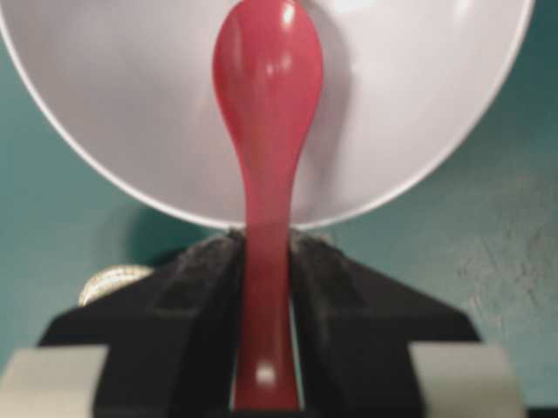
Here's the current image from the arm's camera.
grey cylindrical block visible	no
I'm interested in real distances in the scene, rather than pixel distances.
the spot at (69, 249) ↔ the spot at (529, 271) distance	8.6in
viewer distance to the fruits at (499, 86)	not in view
distance from camera to the spoon at (267, 200)	6.4in
